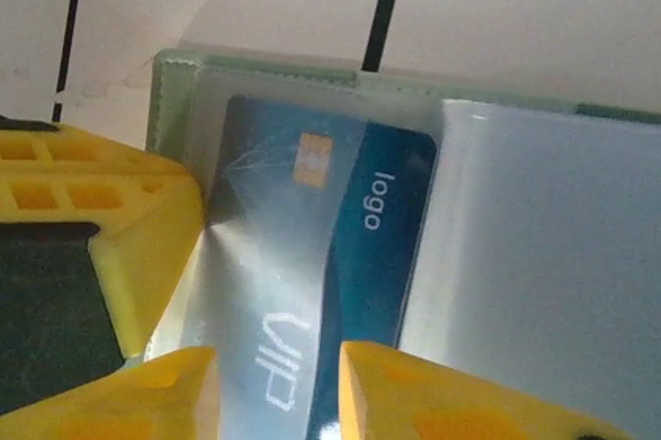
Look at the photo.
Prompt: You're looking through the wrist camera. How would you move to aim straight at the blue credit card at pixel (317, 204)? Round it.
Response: 1 centimeter right and 0 centimeters up.

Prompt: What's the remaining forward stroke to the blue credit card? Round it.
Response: About 4 centimeters.

